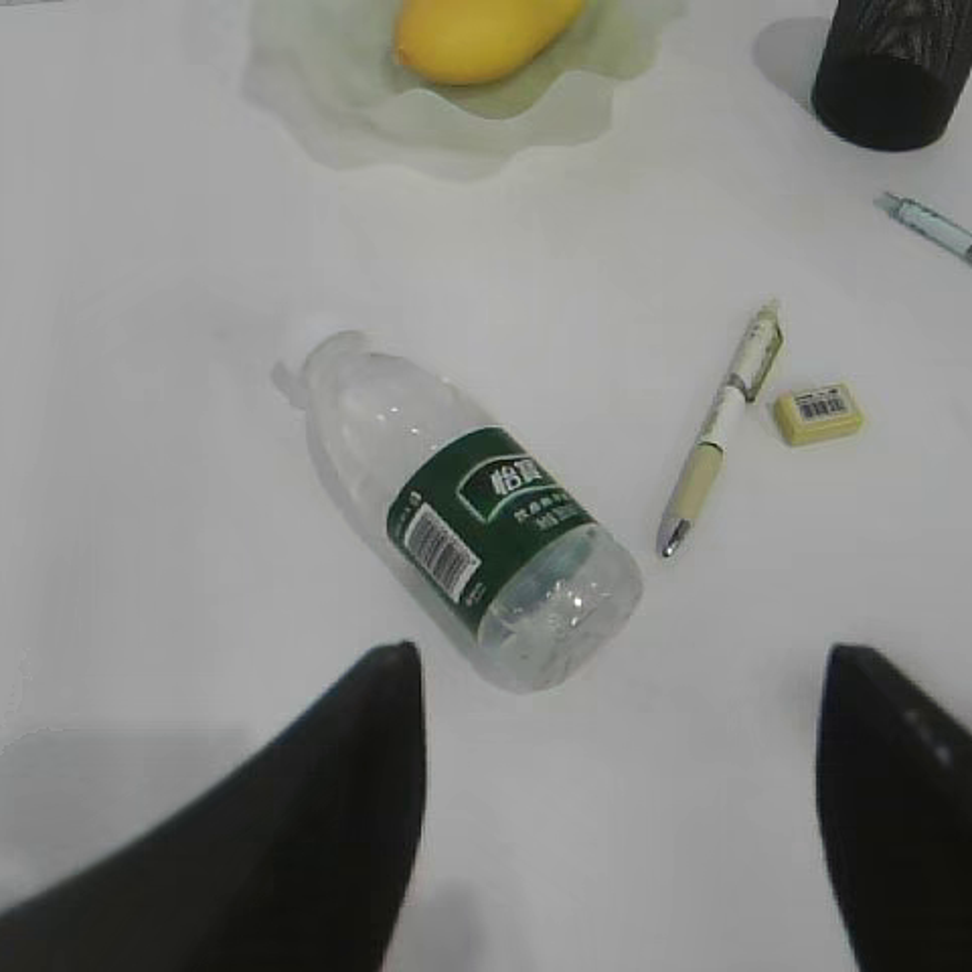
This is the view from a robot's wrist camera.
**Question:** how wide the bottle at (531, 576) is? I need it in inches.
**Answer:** Close to 2.2 inches.

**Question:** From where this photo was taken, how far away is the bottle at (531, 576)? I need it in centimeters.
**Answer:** It's about 32.7 centimeters away.

